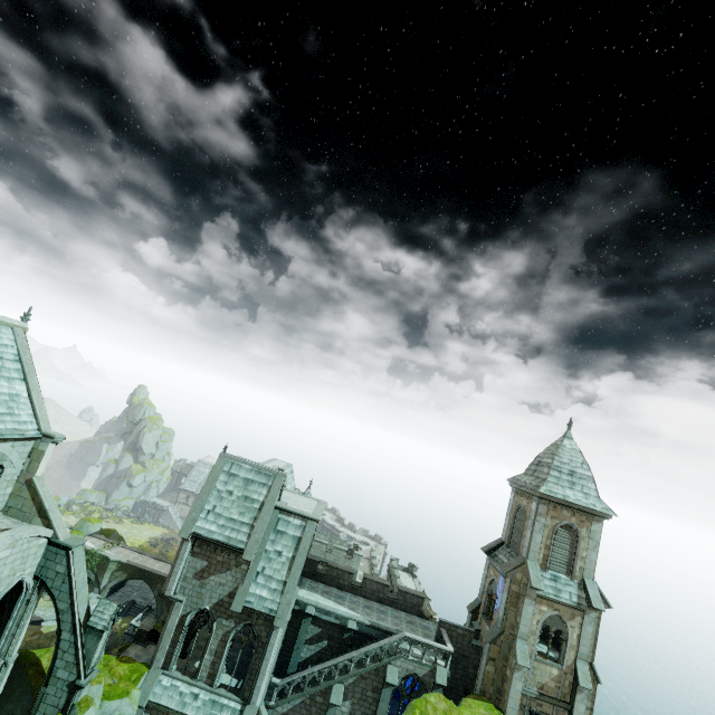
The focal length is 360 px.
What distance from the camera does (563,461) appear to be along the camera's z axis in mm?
28219

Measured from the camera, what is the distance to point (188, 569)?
2511 cm

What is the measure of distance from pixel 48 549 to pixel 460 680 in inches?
1145

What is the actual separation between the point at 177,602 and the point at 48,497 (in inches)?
427

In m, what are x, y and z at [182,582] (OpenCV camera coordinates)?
(-12.20, 15.71, 24.95)

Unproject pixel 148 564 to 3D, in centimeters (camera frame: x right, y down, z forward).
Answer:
(-2888, 2857, 4928)

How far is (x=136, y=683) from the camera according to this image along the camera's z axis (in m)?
22.8

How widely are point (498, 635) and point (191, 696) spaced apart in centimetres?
2098

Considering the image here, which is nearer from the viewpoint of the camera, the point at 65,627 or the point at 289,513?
the point at 65,627

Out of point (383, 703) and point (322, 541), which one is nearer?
point (383, 703)

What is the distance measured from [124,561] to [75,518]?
87.4 ft

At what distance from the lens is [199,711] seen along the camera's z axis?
898 inches

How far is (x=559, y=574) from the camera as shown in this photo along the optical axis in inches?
1018

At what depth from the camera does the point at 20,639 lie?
19.7 metres

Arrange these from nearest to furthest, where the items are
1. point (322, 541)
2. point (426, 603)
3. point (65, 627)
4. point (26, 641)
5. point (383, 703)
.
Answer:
point (65, 627), point (383, 703), point (26, 641), point (426, 603), point (322, 541)

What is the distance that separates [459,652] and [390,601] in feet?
20.7

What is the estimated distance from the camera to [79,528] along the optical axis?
169 feet

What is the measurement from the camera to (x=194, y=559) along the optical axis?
2523 centimetres

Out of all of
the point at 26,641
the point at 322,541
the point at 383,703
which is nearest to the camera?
the point at 383,703

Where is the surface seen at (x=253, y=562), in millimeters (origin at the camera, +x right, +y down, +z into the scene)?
(-7506, 14730, 25688)

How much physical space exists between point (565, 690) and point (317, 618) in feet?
57.2

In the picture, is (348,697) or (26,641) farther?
(26,641)

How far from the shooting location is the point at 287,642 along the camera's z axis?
88.6 ft
